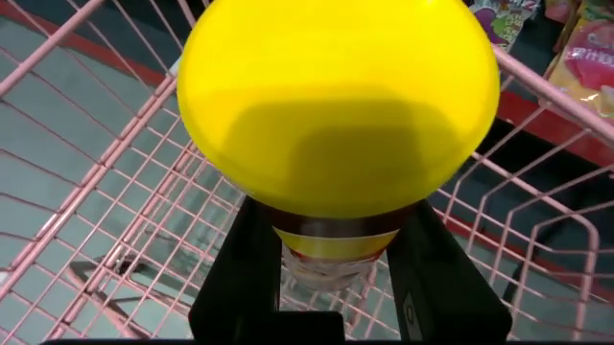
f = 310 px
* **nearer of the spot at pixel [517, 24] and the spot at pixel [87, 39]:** the spot at pixel [517, 24]
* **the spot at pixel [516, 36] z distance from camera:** 43.2 cm
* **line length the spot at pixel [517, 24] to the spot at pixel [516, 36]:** 2.1 cm
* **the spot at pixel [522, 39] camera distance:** 46.5 cm
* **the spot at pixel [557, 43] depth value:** 46.1 cm
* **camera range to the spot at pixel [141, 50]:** 77.4 cm
